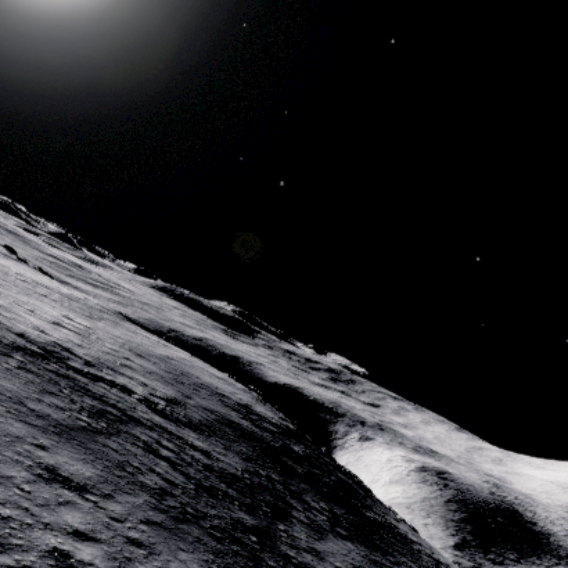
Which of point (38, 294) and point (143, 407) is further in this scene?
point (38, 294)

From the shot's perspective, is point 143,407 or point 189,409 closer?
point 143,407

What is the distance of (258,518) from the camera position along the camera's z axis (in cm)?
1477

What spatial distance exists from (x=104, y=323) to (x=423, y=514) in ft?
214

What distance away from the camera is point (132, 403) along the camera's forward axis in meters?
17.8

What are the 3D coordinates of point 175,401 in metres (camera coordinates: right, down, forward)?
(-5.38, 6.01, 21.66)

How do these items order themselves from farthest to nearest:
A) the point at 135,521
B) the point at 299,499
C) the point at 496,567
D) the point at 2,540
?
the point at 496,567 → the point at 299,499 → the point at 135,521 → the point at 2,540

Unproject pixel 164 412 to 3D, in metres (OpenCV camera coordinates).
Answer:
(-5.23, 5.79, 19.08)

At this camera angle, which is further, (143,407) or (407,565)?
(407,565)

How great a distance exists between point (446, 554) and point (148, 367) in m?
55.0

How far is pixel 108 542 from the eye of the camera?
876cm

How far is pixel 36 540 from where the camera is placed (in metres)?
7.62

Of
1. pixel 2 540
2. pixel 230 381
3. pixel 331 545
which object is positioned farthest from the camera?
pixel 230 381

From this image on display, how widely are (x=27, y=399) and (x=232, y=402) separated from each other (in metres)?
16.7

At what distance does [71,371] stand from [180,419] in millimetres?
5062

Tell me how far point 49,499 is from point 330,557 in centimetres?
1113

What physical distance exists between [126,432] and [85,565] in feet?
23.5

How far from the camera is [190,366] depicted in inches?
1268

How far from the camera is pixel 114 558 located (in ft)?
27.5

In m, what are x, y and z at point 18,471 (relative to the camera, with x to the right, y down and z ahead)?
(-5.68, 4.11, 9.28)

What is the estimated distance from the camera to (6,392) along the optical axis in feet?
40.9

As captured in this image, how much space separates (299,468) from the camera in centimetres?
2395

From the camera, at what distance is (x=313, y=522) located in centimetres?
1786
